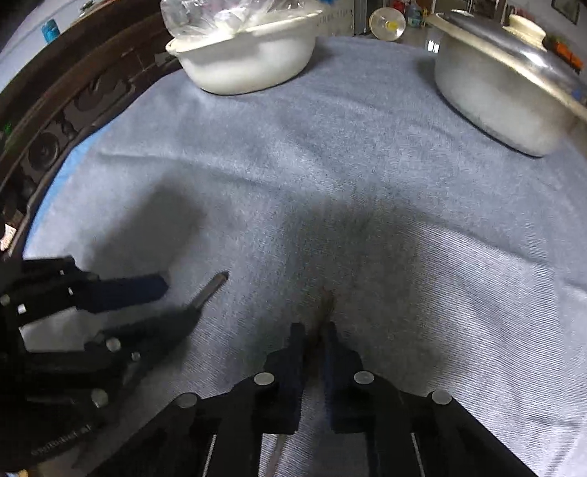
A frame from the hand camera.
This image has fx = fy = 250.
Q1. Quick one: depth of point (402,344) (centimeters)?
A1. 11.3

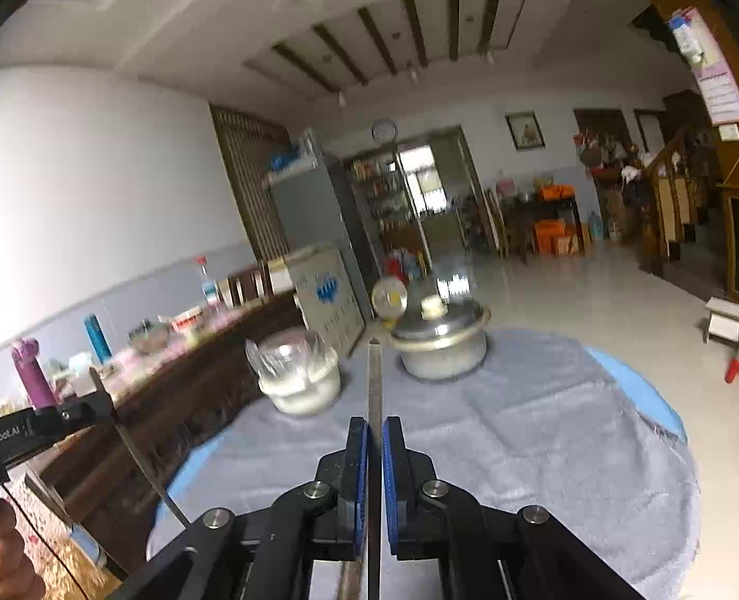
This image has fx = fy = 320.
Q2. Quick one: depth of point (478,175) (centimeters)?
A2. 428.7

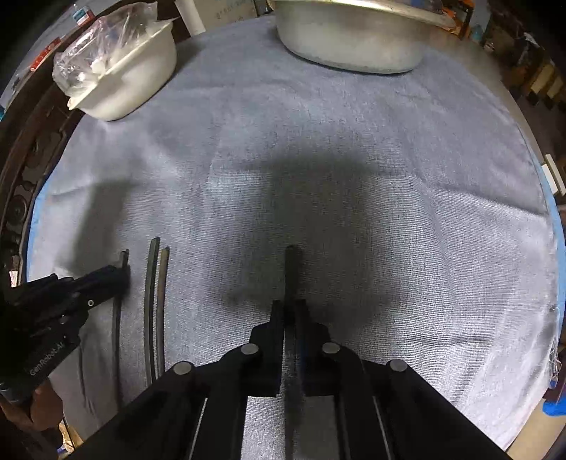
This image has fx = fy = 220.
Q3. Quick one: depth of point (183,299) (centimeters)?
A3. 13.5

